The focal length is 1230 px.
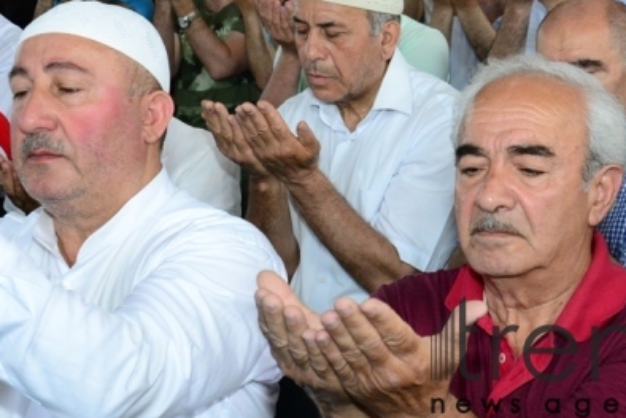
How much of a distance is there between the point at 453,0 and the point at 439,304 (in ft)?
7.63

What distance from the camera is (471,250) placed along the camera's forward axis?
65.8 inches

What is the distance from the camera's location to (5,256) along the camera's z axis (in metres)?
1.37

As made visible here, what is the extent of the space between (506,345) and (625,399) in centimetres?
21

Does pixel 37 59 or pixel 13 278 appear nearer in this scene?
pixel 13 278

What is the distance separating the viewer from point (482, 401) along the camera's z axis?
161 centimetres

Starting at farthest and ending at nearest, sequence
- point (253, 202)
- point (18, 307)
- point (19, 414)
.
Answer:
point (253, 202) → point (19, 414) → point (18, 307)

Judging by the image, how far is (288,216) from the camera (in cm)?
274

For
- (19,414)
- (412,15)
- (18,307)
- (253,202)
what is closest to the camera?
(18,307)

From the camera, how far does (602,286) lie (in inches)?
65.2

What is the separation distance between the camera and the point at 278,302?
132 centimetres

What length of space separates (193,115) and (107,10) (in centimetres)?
228

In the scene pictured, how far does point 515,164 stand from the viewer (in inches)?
66.5

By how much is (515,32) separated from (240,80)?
1.16 m

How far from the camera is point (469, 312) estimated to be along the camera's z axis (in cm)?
136

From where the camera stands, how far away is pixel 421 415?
52.1 inches

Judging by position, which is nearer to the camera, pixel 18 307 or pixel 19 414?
pixel 18 307

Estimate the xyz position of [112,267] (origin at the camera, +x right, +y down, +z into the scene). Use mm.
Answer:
(-287, 84, 1767)

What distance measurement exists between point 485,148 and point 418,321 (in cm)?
26

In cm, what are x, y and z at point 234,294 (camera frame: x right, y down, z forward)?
(-11, 12, 166)

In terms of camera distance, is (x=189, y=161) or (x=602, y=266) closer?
(x=602, y=266)

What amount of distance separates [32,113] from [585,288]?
31.9 inches

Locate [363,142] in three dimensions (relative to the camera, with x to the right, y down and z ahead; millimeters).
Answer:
(114, -152, 2796)
